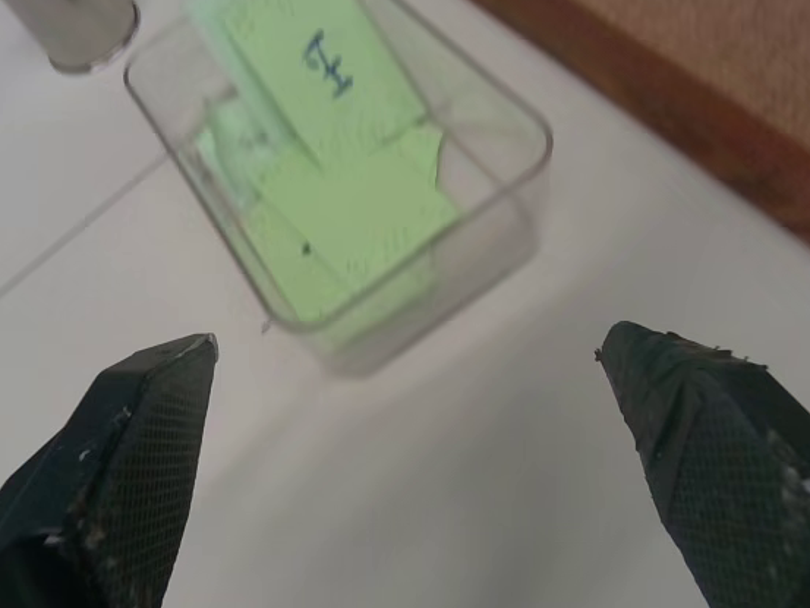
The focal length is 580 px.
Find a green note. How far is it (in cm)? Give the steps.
Location: (302, 32)
Edge pixels: (272, 97), (375, 32)
Apparent size = √((375 - 272)² + (97 - 32)²) = 122 px
Actual size ≈ 5.2 cm
Depth = focal length × actual size / apparent size = 580 × 5.2 / 122 = 24.7 cm
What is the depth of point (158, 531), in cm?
7.4
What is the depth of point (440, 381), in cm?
20.9
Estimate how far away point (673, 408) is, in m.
0.078
